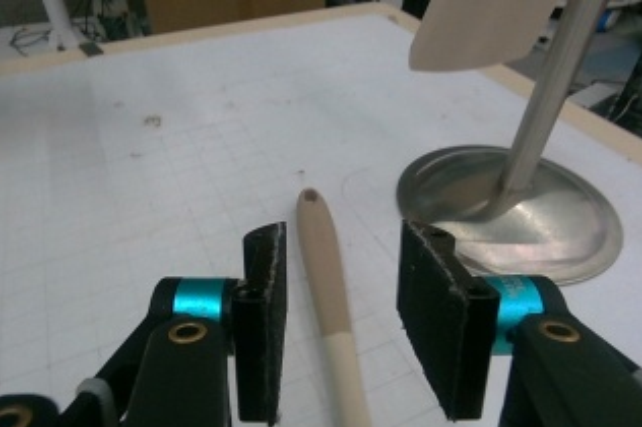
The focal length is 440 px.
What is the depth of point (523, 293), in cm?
7.9
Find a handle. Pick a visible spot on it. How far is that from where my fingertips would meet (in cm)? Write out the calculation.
Where the fingertips would meet: at (334, 268), depth ≈ 11.2 cm
Handle: at (324, 275), depth ≈ 23.9 cm
Forward = object depth - fingertip depth = 23.9 - 11.2 = 12.7 cm
Right of the fingertips ≈ 0.4 cm
Down from the fingertips ≈ 1.1 cm
Total distance = √(forward² + right² + down²) = √(12.7² + 0.4² + 1.1²) = 12.8 cm
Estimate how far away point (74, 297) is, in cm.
25.2
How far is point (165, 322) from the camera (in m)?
0.071
